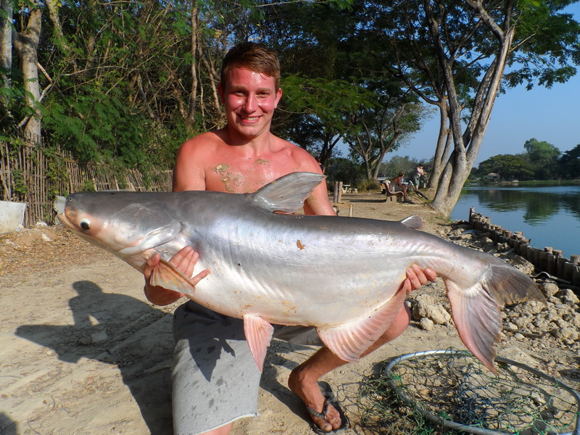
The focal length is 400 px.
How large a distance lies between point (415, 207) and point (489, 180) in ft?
242

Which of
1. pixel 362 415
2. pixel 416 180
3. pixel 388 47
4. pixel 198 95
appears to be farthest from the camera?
pixel 416 180

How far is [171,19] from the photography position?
12.0 metres

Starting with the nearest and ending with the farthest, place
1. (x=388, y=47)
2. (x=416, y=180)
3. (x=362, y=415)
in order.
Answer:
(x=362, y=415) < (x=388, y=47) < (x=416, y=180)

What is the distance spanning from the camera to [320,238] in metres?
2.02

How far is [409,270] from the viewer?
2.11 metres

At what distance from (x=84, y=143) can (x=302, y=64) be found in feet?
47.8

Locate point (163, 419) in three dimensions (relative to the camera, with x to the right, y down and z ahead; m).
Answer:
(-0.79, 1.25, 2.48)

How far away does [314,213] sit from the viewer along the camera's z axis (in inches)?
114

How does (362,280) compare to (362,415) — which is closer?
(362,280)

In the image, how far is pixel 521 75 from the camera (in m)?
18.4

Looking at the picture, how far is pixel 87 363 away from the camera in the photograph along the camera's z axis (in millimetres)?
3074

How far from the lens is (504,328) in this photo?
3.96 m

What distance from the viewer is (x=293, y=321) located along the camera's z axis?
209cm

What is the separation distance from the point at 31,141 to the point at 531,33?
1511 centimetres

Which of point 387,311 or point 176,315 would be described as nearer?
point 387,311

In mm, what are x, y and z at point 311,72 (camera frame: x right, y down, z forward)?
(1087, -7388, 20281)

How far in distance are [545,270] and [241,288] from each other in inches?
229

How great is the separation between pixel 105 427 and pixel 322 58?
65.9ft

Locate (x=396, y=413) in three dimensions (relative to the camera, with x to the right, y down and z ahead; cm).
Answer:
(68, 126, 256)

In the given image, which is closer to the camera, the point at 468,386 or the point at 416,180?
the point at 468,386

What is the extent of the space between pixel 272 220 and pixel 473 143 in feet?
45.6

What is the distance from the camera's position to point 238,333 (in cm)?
255
